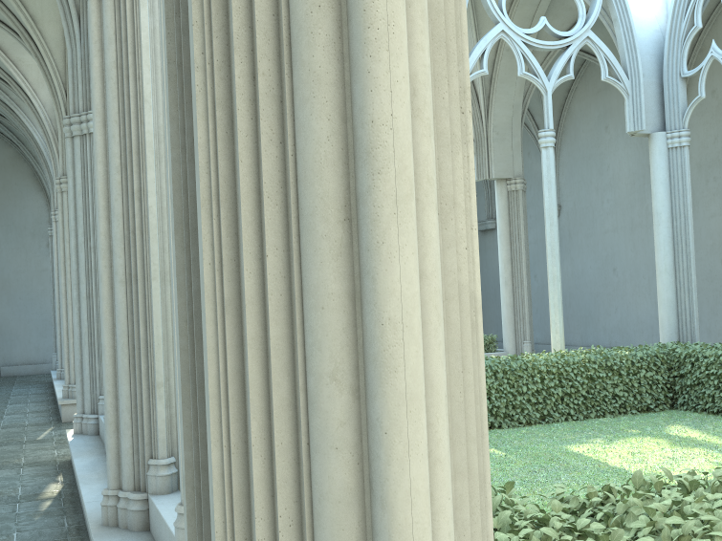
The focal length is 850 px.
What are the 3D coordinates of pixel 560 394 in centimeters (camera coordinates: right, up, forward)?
(253, -157, 1080)

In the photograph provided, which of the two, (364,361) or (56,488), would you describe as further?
(56,488)

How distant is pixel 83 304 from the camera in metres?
9.74

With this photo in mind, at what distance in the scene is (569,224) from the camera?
22572 mm

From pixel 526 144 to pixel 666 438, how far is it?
16047mm

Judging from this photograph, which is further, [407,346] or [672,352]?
[672,352]

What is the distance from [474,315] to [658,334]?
18.6m

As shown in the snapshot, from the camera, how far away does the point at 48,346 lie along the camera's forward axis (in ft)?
84.6

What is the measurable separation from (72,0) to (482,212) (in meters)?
18.1

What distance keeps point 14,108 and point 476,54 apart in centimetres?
1353

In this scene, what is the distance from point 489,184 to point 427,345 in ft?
81.1

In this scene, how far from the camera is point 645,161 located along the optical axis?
19725 millimetres

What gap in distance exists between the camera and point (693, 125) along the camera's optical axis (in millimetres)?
18307

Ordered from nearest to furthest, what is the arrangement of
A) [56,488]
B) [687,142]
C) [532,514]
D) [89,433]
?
[532,514]
[56,488]
[89,433]
[687,142]

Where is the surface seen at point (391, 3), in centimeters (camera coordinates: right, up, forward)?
(6, 56, 178)

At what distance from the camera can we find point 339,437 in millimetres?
1789

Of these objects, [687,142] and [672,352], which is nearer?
[672,352]

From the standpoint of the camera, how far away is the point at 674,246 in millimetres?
12819

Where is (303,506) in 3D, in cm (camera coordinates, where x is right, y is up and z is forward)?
(-12, -51, 183)

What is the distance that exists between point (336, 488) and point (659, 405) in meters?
10.5

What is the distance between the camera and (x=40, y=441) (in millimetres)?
11722

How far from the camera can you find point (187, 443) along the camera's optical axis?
2277mm

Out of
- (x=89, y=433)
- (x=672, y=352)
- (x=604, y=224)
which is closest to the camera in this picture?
(x=89, y=433)
